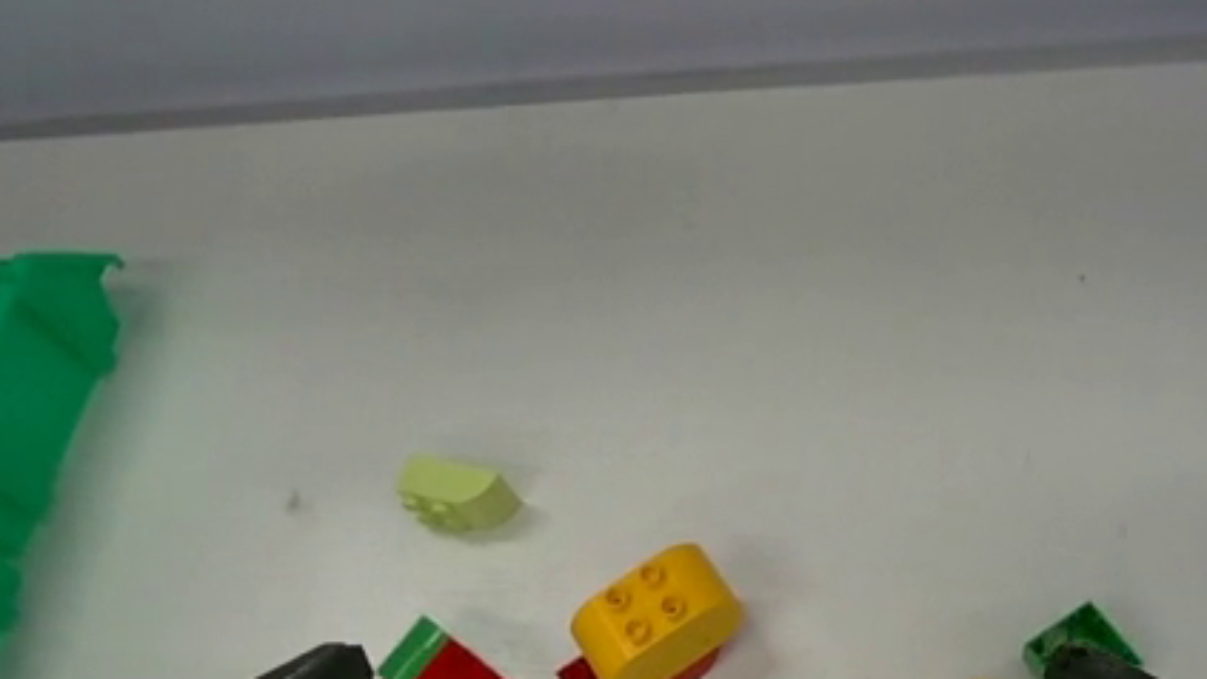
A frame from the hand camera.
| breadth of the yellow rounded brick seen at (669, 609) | 6.0 centimetres |
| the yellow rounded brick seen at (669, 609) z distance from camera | 42.6 centimetres |
